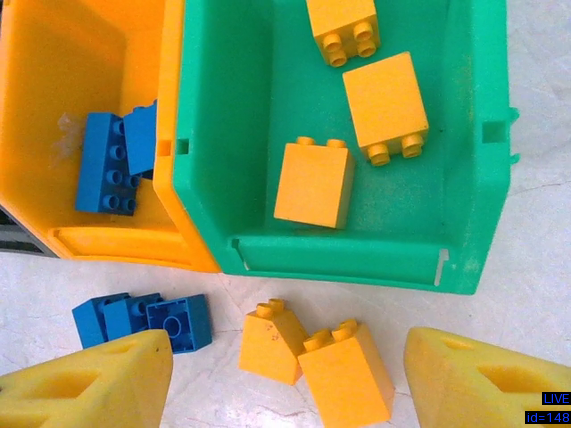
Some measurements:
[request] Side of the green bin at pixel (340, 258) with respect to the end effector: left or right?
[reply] right
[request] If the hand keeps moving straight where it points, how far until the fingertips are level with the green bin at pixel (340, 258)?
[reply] 64 millimeters
